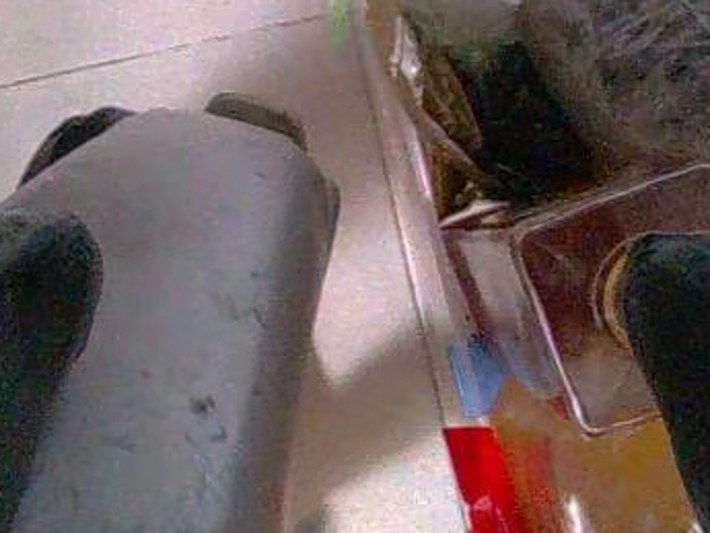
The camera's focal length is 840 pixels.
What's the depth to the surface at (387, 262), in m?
0.562 m

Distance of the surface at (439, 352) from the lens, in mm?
573 mm

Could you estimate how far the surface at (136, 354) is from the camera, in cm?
11.2 cm

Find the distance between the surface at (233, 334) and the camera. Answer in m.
0.129 m

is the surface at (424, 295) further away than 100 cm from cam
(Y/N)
N

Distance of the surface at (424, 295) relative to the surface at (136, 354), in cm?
46.1 cm

